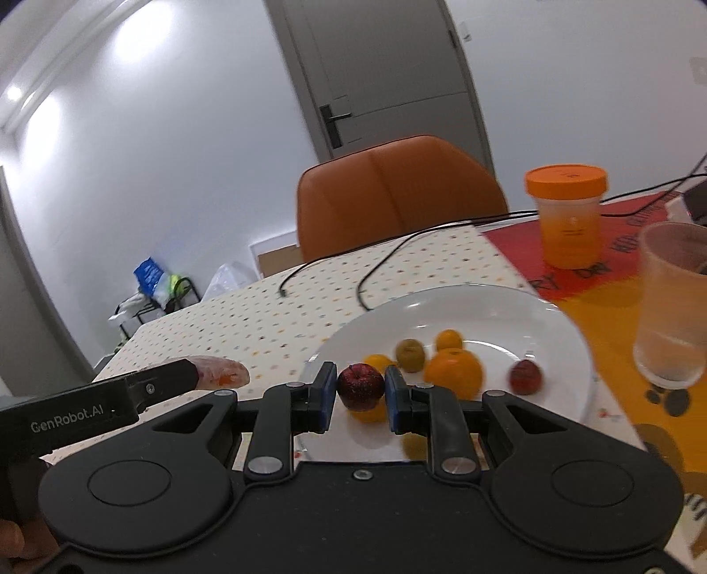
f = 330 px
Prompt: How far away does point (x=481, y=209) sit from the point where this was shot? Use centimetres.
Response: 68.1 cm

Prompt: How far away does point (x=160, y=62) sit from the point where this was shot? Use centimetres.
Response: 124.7 cm

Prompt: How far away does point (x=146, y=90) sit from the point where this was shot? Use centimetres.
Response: 131.4 cm

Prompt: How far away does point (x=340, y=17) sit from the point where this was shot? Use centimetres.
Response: 122.2 cm

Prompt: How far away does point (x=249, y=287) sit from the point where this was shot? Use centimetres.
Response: 57.1 cm

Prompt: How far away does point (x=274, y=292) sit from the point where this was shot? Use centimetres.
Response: 51.0 cm

